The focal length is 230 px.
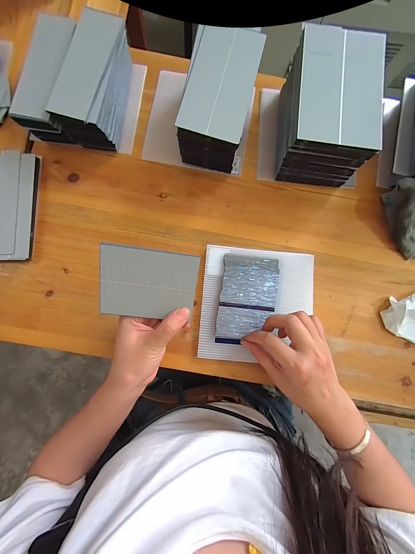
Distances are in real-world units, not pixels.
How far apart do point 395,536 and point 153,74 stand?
2.265 ft

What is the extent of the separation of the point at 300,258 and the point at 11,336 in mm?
423

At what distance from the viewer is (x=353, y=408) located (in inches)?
10.90

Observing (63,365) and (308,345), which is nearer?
(308,345)

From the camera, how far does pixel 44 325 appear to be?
0.325 metres

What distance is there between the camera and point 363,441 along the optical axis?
273mm

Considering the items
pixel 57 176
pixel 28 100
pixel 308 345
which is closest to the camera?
pixel 308 345

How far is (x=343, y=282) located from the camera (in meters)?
0.353

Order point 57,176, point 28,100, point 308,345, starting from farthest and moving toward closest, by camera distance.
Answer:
point 57,176, point 28,100, point 308,345

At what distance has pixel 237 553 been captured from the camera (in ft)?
0.592

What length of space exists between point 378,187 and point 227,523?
0.473 m

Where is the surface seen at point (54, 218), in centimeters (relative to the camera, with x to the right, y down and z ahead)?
(-22.8, -8.8, 34.5)

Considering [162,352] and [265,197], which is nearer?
[162,352]

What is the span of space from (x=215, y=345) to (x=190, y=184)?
0.246m

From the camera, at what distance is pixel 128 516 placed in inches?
7.35

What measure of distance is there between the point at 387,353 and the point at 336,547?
24.7 centimetres

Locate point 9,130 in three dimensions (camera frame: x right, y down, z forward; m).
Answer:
(-0.300, -0.222, 0.349)

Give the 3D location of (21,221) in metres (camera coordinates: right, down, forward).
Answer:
(-0.262, -0.078, 0.325)

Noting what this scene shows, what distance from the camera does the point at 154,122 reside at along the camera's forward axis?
367mm

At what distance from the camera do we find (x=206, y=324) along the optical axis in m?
0.324

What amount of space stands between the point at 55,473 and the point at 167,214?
37.1 cm

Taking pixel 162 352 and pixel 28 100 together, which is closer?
pixel 162 352

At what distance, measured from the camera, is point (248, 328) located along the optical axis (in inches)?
12.58
